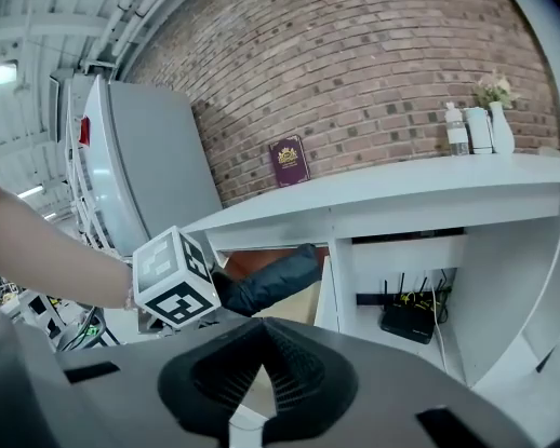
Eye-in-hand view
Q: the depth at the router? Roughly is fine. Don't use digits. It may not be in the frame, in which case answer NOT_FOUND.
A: Sixty-five centimetres
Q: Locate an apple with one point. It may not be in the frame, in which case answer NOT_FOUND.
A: NOT_FOUND
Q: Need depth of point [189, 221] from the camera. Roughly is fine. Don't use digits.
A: Seventy-six centimetres
